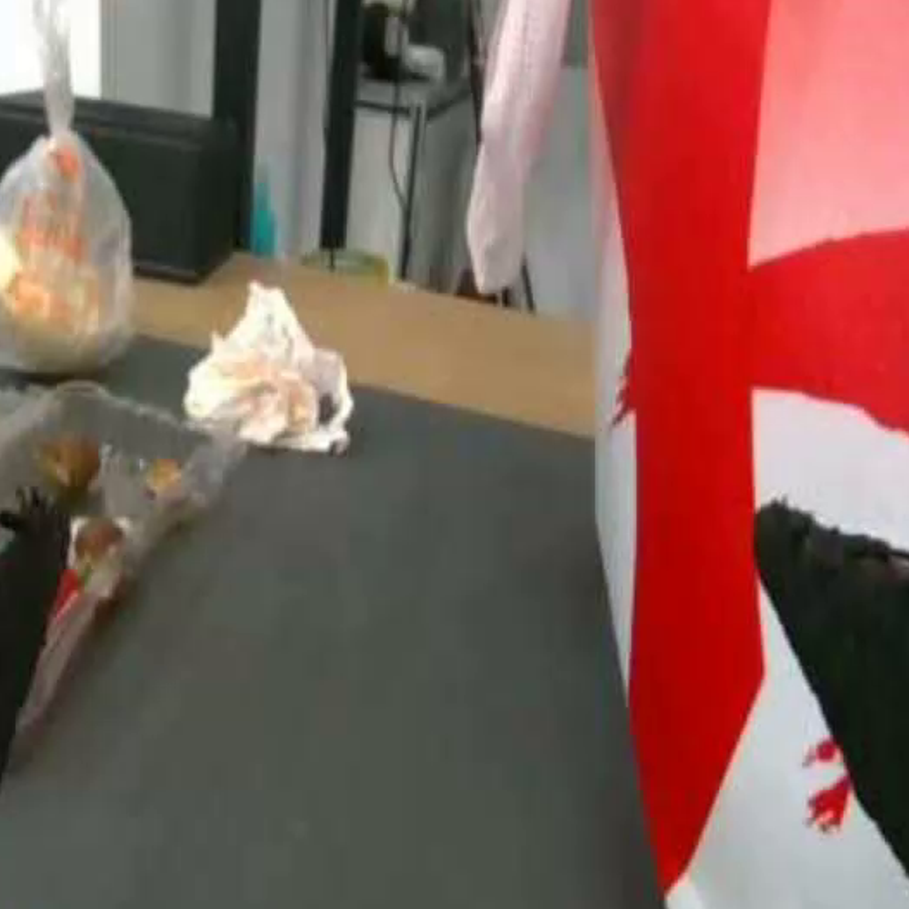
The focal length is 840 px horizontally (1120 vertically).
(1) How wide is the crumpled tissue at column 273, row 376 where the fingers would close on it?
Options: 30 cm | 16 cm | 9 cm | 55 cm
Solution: 9 cm
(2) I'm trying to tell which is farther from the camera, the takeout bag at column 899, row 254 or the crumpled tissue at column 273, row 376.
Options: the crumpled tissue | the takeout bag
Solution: the crumpled tissue
